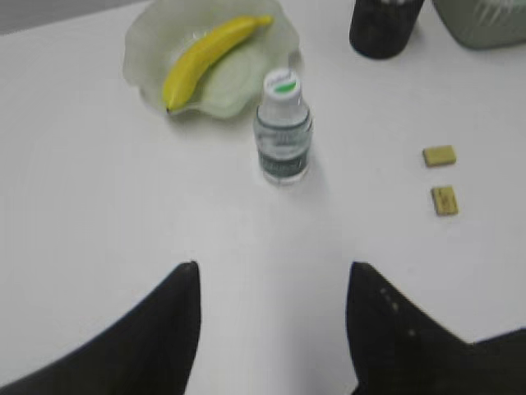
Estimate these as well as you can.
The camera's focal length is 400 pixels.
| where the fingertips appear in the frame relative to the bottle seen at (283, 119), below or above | below |
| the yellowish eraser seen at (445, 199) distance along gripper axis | 313 millimetres |
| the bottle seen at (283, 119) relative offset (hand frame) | right: 14 millimetres, up: 2 millimetres and forward: 247 millimetres |
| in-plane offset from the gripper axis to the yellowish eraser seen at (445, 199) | right: 195 millimetres and down: 102 millimetres |
